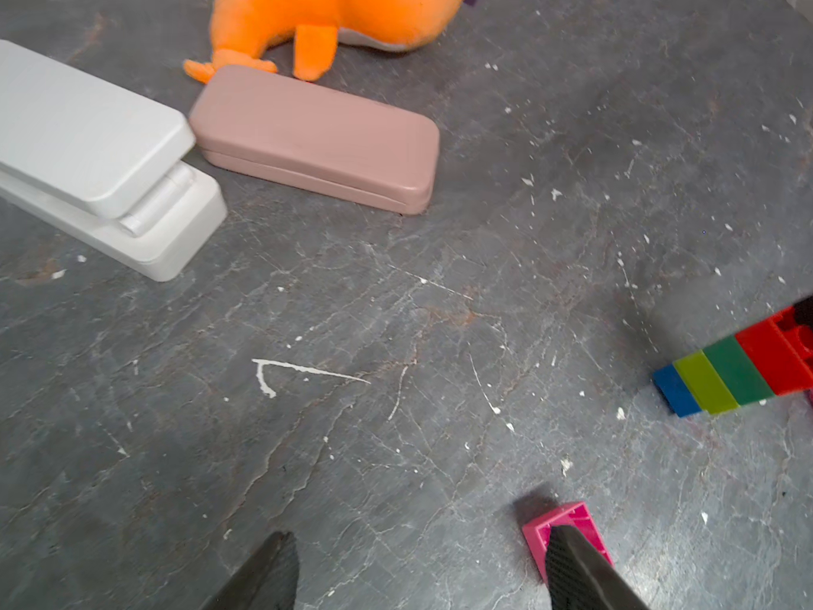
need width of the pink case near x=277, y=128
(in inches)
~2.7 inches
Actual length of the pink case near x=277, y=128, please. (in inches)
~6.3 inches
